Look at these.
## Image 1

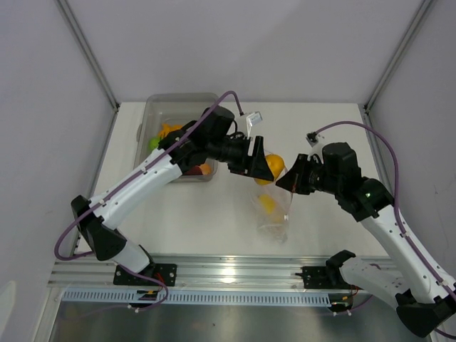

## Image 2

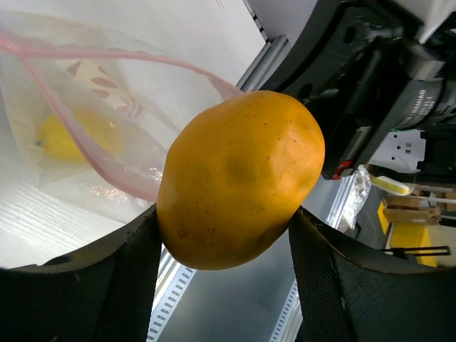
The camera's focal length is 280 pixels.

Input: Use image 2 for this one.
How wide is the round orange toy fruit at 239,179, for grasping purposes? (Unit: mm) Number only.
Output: 59
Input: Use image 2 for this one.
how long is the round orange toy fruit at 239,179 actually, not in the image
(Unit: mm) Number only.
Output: 86
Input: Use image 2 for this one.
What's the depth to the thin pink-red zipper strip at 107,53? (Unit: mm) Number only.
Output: 378
